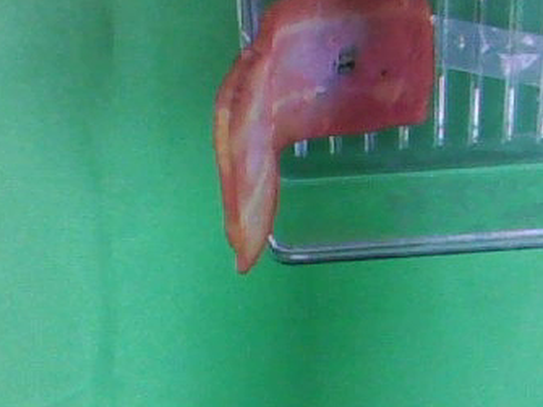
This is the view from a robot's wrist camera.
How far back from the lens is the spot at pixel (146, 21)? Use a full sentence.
The scene depth at the spot at pixel (146, 21) is 23.8 cm.
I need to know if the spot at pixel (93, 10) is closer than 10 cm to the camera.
No
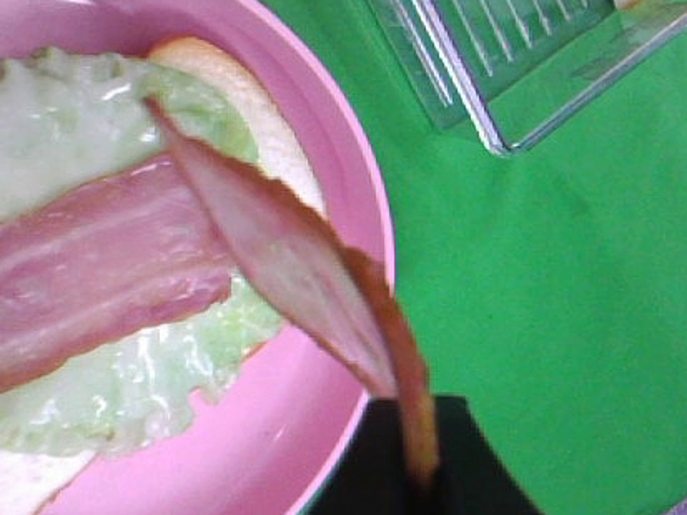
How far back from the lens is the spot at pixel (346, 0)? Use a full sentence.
The scene depth at the spot at pixel (346, 0) is 29.1 cm.
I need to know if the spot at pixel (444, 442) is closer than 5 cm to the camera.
No
